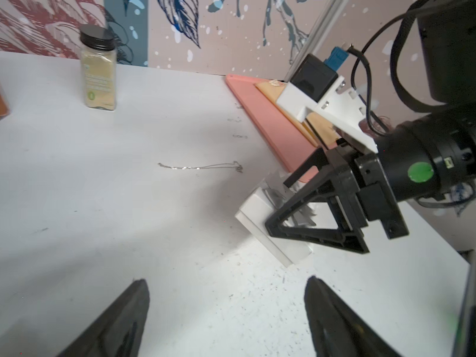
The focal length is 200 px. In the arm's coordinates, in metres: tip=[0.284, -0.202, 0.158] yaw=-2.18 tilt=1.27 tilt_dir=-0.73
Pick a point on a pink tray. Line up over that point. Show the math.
Pink tray: pixel (291, 148)
Going straight down, the gripper lands at: (170, 337)
Error right in the picture ≈ 0.222 m
Error up in the picture ≈ 0.355 m
Picture right, in the arm's axes = (cos(yaw), sin(yaw)) = (cos(-2.18), sin(-2.18)) = (-0.572, -0.820)
Picture up, in the arm's axes = (-sin(yaw), cos(yaw)) = (0.820, -0.572)
Move = error right × picture right + error up × picture up = 0.222 × (-0.572, -0.820) + 0.355 × (0.820, -0.572) = (0.164, -0.385) m
New position = tip + move = (0.284, -0.202) + (0.164, -0.385) = (0.448, -0.587) m
Distance to move = √(0.164² + (-0.385)²) = 0.418 m
Lined up before moving (within 0.02 m)? 0.418 ≥ 0.02, so no
